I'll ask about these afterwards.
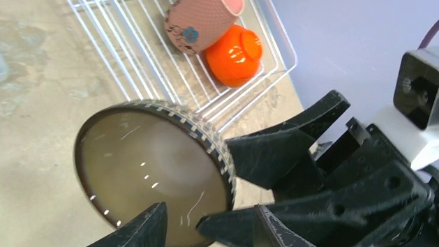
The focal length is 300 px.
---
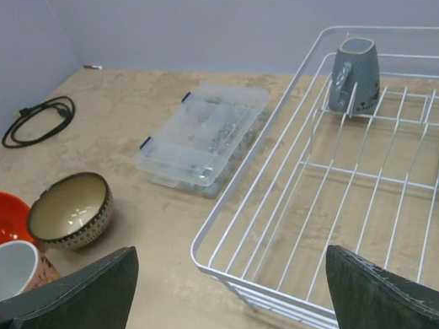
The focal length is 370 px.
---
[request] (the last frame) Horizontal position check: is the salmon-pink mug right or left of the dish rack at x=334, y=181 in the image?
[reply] left
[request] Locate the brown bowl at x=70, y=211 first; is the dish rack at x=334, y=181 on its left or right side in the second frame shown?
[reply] right
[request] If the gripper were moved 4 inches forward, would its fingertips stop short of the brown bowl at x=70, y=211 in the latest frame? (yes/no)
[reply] yes
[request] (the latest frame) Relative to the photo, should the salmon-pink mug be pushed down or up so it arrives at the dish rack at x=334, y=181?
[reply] up
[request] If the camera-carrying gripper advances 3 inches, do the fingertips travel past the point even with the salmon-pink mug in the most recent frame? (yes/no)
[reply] no
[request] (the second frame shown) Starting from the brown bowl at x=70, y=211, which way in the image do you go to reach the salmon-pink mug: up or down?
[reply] down
